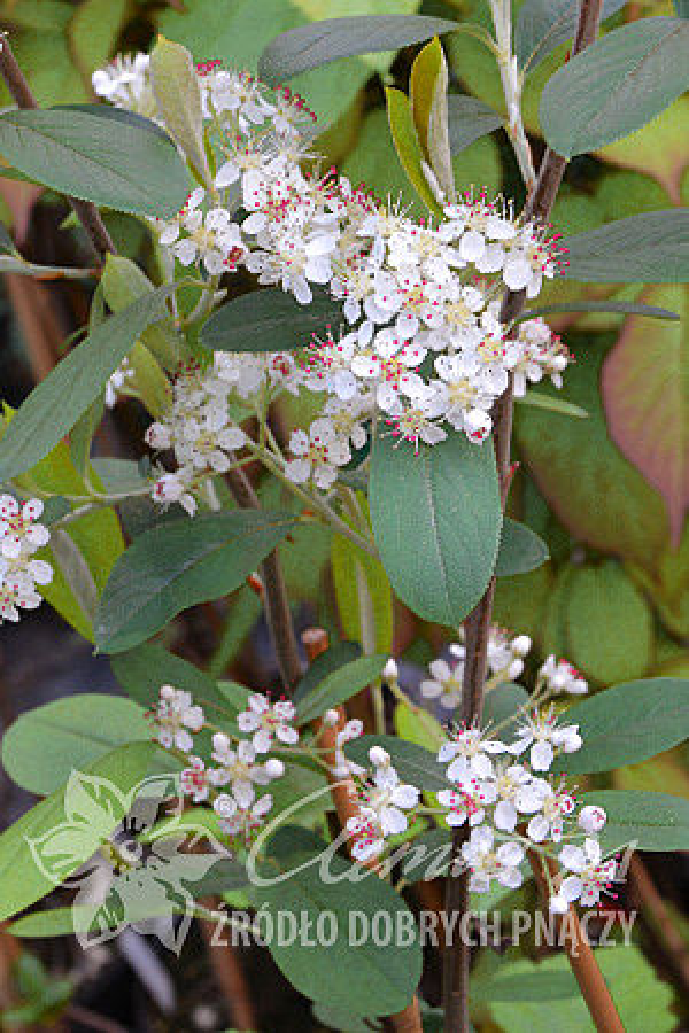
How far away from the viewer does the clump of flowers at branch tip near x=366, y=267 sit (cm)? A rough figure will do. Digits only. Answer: 30
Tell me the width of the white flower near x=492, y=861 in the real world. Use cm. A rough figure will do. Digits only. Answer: 1
